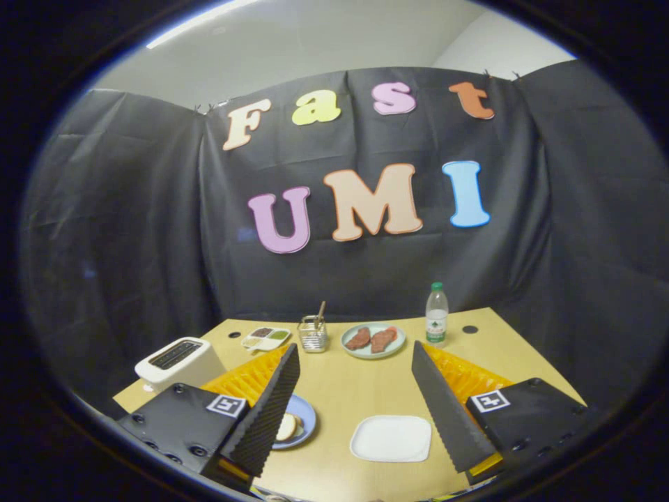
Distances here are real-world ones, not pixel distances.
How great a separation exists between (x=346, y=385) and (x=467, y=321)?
474 millimetres

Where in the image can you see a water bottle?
[437, 315]

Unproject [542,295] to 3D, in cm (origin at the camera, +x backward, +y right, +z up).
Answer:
(-64.8, 87.4, -21.1)

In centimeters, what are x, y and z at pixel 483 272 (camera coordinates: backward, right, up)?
(-74.1, 56.8, -9.3)

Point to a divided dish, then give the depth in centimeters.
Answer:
(267, 338), 74.2 centimeters

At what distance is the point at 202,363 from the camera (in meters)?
0.39

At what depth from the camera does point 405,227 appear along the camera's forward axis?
84.2 cm

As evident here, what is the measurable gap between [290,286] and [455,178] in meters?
0.89

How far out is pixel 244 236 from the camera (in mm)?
1068

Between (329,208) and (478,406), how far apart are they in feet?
3.01

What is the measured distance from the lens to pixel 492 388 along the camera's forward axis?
0.210 ft

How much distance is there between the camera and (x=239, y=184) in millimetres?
1063

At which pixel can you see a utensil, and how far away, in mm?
(322,309), 725 mm

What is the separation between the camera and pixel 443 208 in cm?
79.3

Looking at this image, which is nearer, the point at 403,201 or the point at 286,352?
the point at 286,352

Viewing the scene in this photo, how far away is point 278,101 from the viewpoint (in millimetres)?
961

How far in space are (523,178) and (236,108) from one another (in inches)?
62.19

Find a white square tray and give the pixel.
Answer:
[391,438]

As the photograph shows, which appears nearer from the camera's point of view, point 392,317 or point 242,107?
point 392,317

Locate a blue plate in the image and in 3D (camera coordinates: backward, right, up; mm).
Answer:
[309, 423], at (-328, -65, -393)

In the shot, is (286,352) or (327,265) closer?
(286,352)

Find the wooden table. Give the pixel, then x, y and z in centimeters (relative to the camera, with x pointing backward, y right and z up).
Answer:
[352,387], at (-46.0, 3.5, -37.8)

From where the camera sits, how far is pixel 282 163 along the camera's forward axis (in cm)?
97.1
